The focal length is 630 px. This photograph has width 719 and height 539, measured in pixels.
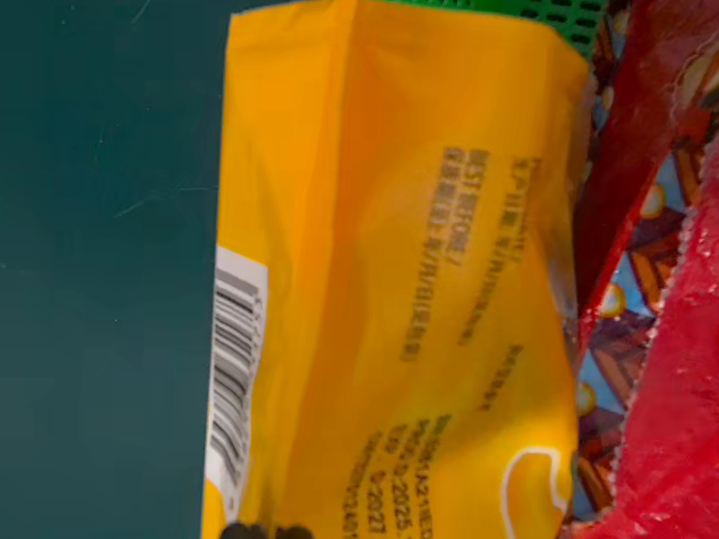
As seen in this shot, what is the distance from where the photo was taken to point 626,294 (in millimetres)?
182

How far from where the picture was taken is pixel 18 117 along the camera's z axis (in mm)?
372

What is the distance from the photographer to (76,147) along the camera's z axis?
1.178 ft

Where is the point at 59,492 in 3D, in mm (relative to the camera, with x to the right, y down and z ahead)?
(-182, 125, 365)

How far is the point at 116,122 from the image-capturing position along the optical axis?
352mm

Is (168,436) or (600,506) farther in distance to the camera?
(168,436)

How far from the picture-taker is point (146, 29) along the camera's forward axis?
345 millimetres

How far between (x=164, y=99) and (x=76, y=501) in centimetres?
22.8

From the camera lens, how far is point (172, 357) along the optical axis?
344 millimetres

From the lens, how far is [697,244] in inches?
7.04

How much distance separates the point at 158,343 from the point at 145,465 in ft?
0.21

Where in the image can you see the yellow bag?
(383, 265)

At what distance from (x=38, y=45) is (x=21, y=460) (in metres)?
0.25

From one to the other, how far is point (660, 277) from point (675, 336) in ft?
0.05

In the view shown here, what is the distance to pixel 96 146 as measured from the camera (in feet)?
1.17

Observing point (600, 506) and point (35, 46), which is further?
point (35, 46)

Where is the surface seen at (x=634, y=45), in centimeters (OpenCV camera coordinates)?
(9.5, -7.6, 24.1)
